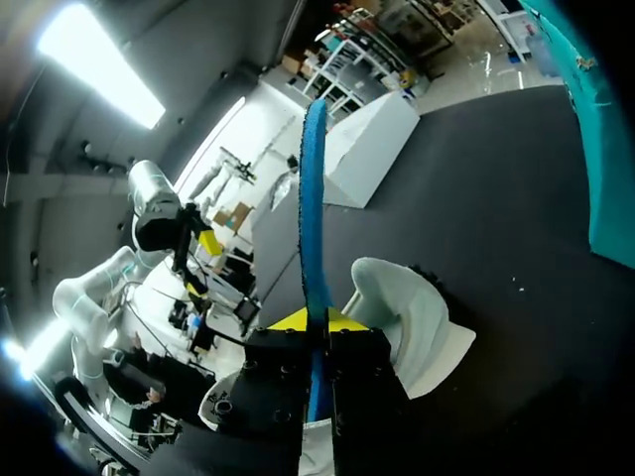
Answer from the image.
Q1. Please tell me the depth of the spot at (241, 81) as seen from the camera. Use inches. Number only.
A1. 148.0

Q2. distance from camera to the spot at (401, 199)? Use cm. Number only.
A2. 33.1

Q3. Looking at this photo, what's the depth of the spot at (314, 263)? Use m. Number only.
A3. 0.095

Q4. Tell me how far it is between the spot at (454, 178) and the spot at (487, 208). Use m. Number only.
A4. 0.085

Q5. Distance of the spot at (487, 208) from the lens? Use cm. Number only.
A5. 18.1

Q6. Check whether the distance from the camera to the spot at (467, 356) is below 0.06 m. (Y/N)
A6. N

